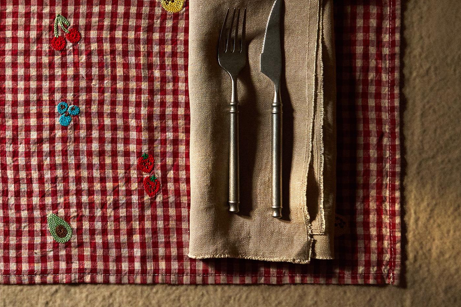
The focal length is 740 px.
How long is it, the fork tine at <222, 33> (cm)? About 4.6 cm, I think.
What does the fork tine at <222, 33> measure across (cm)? Something like 0.4 cm.
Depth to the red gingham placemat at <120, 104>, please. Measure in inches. About 28.4 in from the camera.
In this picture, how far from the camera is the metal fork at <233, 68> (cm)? It's roughly 70.2 cm from the lens.
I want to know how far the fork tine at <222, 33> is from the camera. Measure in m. It's roughly 0.704 m from the lens.
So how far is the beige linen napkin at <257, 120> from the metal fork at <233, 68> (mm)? It comes to 55 mm.
